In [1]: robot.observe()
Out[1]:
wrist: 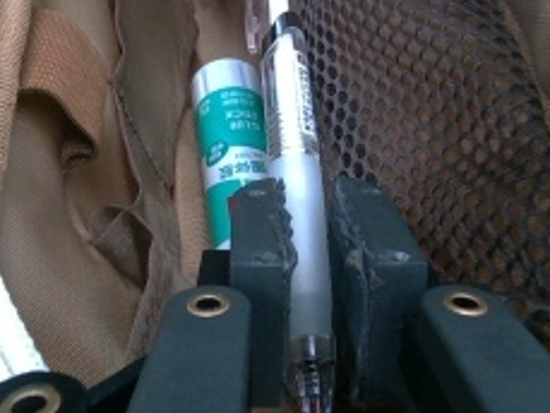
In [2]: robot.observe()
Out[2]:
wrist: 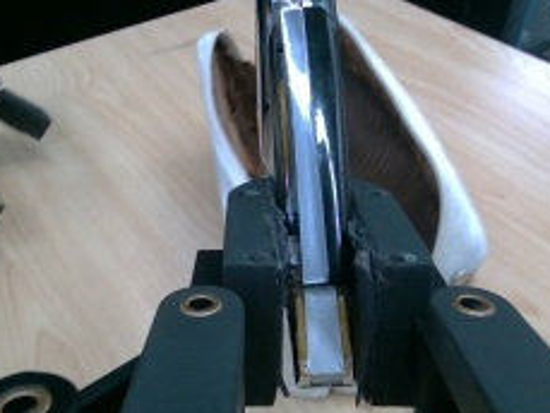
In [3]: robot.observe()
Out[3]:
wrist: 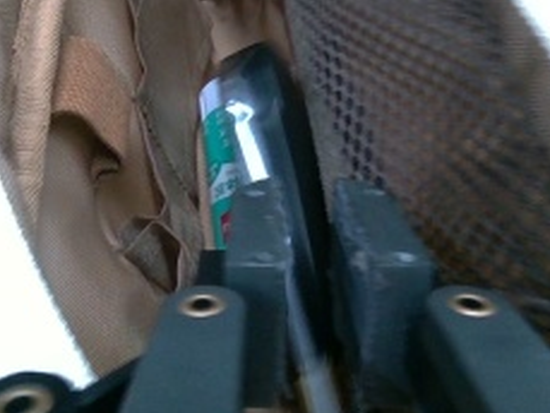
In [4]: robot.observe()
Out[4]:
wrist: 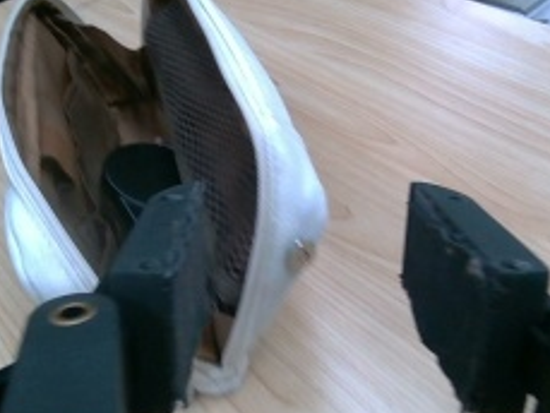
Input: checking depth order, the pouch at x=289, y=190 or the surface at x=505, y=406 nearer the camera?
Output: surface at x=505, y=406
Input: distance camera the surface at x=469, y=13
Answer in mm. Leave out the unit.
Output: 412
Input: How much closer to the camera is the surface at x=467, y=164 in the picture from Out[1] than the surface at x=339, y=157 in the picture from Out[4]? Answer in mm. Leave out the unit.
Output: 213
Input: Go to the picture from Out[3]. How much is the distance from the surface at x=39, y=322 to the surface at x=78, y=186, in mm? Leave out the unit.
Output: 102
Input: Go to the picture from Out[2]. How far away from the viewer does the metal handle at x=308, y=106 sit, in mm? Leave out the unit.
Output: 97
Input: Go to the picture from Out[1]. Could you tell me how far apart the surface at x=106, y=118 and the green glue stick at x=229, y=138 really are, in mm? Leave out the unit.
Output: 62
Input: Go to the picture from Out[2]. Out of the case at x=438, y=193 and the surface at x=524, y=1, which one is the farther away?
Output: surface at x=524, y=1
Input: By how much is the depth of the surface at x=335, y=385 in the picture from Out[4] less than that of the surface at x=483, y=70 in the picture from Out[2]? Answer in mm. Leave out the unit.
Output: 250
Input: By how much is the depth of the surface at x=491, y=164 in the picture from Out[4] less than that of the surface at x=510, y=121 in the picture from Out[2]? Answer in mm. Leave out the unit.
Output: 114
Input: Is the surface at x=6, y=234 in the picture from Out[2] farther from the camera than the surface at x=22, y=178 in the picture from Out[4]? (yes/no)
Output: Yes.
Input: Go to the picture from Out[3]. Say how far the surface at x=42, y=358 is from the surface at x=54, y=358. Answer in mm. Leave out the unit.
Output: 4
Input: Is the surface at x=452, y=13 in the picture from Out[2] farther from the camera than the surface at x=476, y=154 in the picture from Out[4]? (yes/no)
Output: Yes.
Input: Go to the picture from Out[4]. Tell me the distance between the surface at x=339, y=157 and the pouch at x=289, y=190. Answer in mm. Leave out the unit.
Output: 151
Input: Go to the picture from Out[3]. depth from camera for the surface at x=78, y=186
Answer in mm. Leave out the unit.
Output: 91
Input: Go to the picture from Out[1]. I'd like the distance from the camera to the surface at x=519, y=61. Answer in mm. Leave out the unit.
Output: 88
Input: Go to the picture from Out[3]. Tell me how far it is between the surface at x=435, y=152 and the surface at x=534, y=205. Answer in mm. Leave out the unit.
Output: 27
